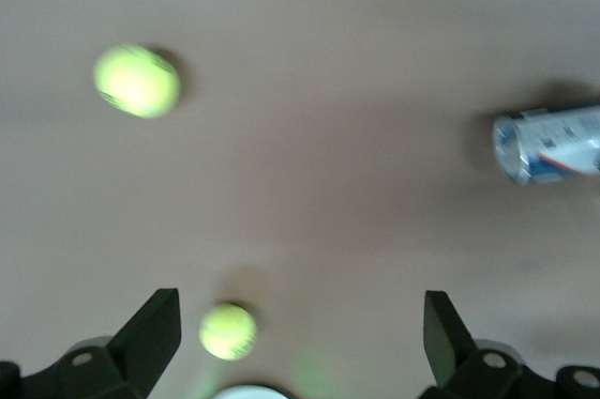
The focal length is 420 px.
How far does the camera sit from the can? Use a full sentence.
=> The camera is separated from the can by 407 millimetres.
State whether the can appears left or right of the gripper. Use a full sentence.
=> To line up with the can, the gripper must shift right.
